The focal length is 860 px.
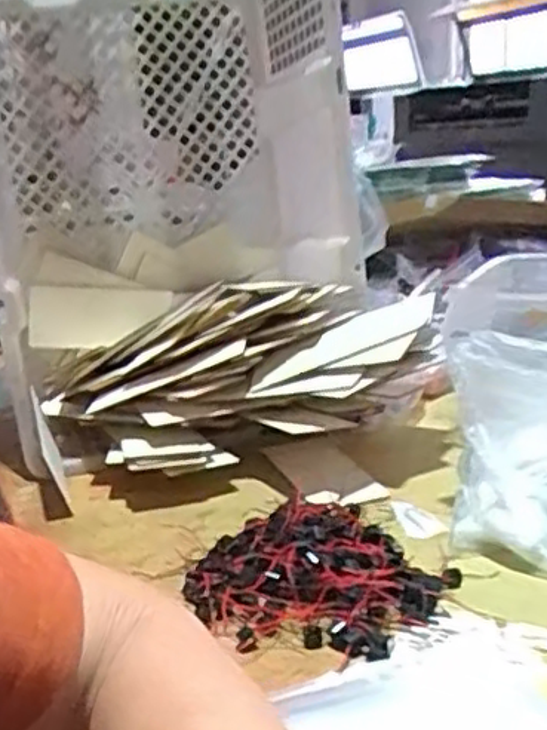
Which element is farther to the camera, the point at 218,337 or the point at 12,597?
the point at 218,337

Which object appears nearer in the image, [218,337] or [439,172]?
[218,337]

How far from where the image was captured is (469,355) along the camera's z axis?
0.659m

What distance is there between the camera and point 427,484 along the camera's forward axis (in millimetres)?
735

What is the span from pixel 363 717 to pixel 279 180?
0.690m

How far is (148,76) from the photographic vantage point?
1009 millimetres

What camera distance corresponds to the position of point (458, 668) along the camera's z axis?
0.466m

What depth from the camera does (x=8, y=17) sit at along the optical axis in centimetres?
89.3

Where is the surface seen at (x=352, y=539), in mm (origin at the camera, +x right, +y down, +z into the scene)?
(53, 118, 574)

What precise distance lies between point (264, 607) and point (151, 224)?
0.519 meters

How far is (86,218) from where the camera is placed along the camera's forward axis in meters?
0.919

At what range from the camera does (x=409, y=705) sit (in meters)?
0.441

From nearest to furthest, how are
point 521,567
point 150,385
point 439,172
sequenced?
point 521,567 < point 150,385 < point 439,172

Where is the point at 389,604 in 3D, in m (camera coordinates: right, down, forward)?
(0.072, 0.149, 0.527)

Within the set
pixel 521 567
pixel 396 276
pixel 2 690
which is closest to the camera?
pixel 2 690

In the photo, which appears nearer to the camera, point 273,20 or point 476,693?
point 476,693

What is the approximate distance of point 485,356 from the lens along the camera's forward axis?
0.664 meters

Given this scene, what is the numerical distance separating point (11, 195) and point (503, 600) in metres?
0.651

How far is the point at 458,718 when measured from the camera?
0.430 m

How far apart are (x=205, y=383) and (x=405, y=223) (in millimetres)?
813

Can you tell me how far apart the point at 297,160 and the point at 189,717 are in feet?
2.480

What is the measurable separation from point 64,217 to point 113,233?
6.3cm

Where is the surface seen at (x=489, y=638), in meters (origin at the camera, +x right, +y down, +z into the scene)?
(0.126, 0.159, 0.495)
